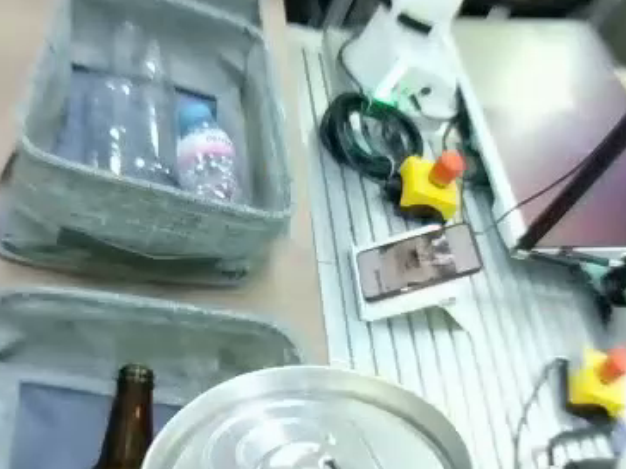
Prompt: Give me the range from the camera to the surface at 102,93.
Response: 60.4 centimetres

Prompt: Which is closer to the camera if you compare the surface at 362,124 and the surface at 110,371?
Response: the surface at 110,371

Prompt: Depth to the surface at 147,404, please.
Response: 38.5 centimetres

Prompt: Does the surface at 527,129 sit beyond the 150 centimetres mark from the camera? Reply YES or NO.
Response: NO

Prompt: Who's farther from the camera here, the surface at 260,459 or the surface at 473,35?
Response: the surface at 473,35

